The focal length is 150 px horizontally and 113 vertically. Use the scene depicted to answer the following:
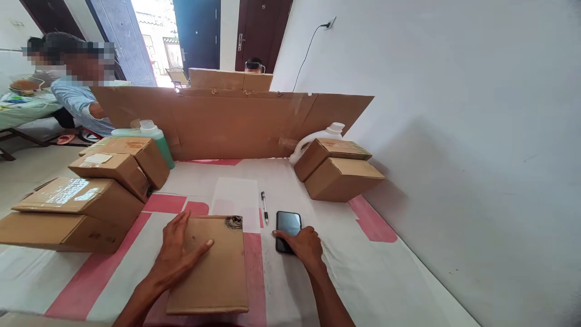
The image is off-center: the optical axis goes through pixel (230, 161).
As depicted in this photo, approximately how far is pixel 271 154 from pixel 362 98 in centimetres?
45.5

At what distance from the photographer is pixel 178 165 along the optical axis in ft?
2.367

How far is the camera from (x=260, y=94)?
20.39 inches

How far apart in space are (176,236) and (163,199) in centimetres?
28.4

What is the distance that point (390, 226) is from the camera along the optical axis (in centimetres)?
52.5

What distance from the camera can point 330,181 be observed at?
505mm

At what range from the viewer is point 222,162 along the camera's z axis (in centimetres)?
75.1

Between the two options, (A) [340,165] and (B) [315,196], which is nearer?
(A) [340,165]

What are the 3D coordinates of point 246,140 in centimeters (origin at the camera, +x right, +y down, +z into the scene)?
(7.4, -13.3, 68.3)

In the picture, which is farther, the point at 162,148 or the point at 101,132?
the point at 101,132

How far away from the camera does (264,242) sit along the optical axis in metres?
0.438

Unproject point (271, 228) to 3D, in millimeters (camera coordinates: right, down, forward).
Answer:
(131, 286, 475)

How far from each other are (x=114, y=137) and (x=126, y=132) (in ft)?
0.154

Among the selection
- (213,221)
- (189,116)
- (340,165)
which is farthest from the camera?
(189,116)

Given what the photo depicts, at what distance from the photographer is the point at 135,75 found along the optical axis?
309.7cm

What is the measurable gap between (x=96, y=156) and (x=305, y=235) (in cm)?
64.1

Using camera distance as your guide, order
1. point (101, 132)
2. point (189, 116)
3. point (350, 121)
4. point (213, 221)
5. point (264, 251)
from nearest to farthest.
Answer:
1. point (213, 221)
2. point (264, 251)
3. point (189, 116)
4. point (350, 121)
5. point (101, 132)

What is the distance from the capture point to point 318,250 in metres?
0.365

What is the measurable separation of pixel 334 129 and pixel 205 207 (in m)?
0.663

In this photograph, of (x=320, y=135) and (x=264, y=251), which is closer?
(x=264, y=251)

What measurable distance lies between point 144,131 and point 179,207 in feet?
1.231

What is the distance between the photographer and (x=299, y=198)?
1.919ft

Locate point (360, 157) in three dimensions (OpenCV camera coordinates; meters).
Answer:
(0.480, -0.024, 0.538)
